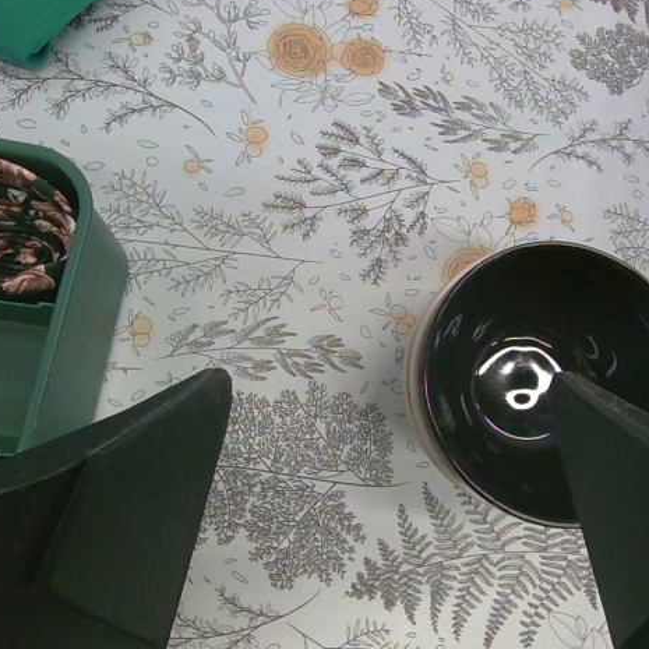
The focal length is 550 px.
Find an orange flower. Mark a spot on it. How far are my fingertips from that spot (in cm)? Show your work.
Where the fingertips would meet: pixel (388, 385), depth ≈ 14.9 cm
Orange flower: pixel (297, 48), depth ≈ 34.5 cm
Ahead = object depth - fingertip depth = 34.5 - 14.9 = 19.6 cm
Right of the fingertips ≈ -5.9 cm
Down from the fingertips ≈ -19.0 cm
Distance = √(ahead² + right² + down²) = √(19.6² + (-5.9)² + (-19.0)²) = 27.9 cm
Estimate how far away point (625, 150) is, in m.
0.367
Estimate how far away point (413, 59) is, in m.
0.356
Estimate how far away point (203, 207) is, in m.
0.315
